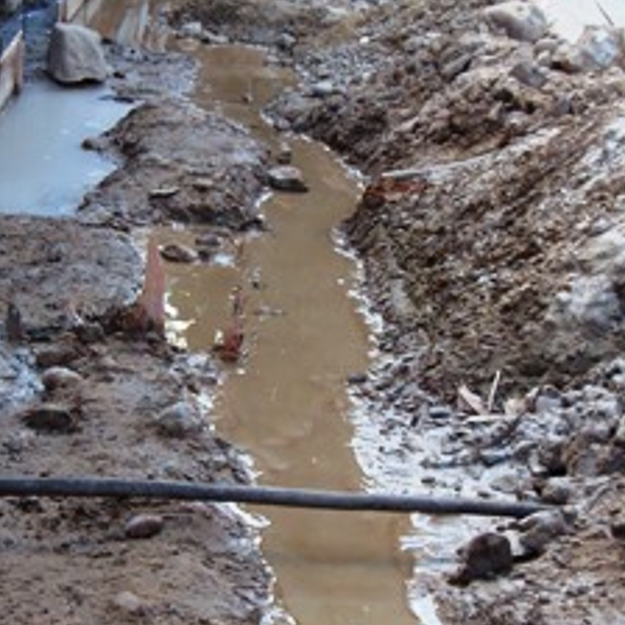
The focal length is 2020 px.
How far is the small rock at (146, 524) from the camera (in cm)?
420.2
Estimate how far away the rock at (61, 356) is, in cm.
536.4
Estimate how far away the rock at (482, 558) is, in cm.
417.6
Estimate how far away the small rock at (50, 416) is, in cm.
484.3
